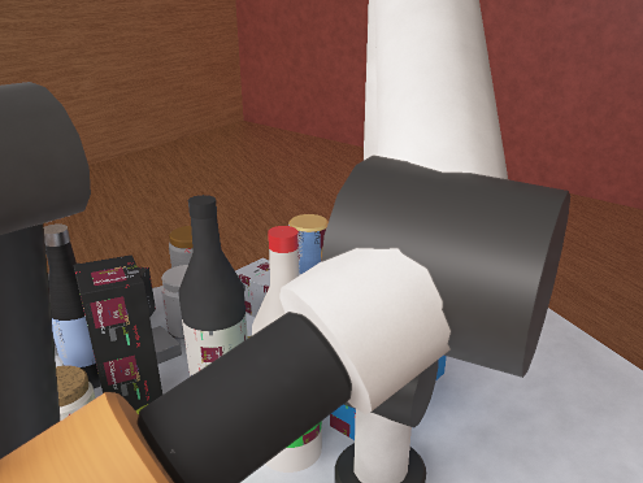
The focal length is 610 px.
(1) If I'm looking through this camera, how far away is the box at (120, 329) (inches)? Use a full sentence.
Solution: The distance from the camera to the box at (120, 329) is 30 in.
(2) Is point (366, 444) more remote from the camera than the bottle at (68, 304)?
Solution: No
(3) How long would a straight line from the bottle at (68, 304) to the box at (120, 329) be (inches)? Use a full sentence.
Solution: The actual distance between the bottle at (68, 304) and the box at (120, 329) is close to 4 in.
(4) At what distance from the camera does point (18, 122) appear (inches)? Use a full sentence.
Solution: The camera sees point (18, 122) at a depth of 12 in.
